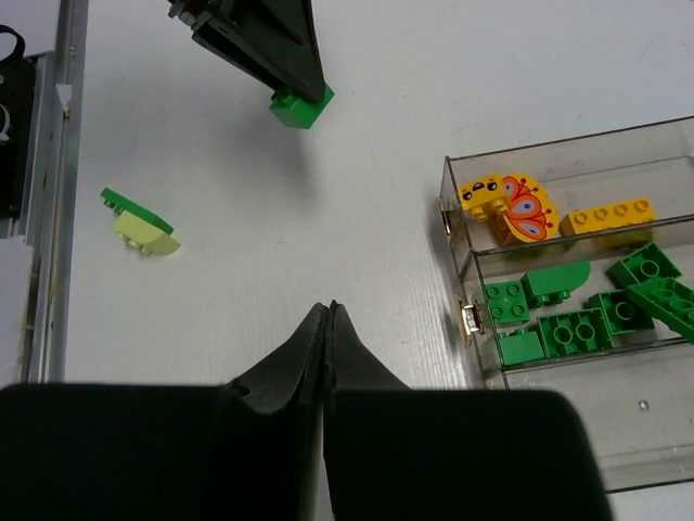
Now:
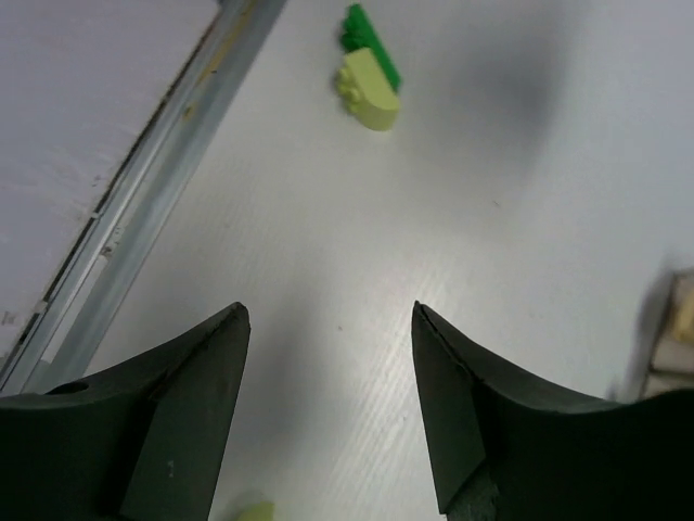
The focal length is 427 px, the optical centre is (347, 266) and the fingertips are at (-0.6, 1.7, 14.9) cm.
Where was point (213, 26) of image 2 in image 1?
[38, 259]
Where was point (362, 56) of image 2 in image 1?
[124, 217]
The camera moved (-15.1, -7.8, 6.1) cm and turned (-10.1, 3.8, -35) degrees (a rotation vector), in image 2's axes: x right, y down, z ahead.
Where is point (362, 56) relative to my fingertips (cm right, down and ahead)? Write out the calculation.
In image 1: (124, 217)
Lens distortion: small
With the camera's turn undone = (124, 217) rotated by (10.1, -3.8, 35) degrees = (172, -3)
Shift in x = 172 - 362 = -190 px
Pixels from centre = 172 - 347 = -175 px
Depth = (focal length * move right - pixels from centre * move ahead) / shift = (427 * (-15.1) - (-175) * 6.1) / (-190) = (-6447.7 - (-1067.5)) / (-190) = -5380.2 / (-190) = 28.3 cm
Right of the camera = (x - centre x) * depth / focal length = (362 - 347) * 28.3 / 427 = 1.0 cm
Down from the camera = (y - centre y) * depth / focal length = (56 - 266) * 28.3 / 427 = -13.9 cm
From the fingertips = (right, down, depth) - fingertips = (1.0, -13.9, 28.3) - (-0.6, 1.7, 14.9) = (1.6, -15.6, 13.4) cm
If I closed now, would that point be between the fingertips? no
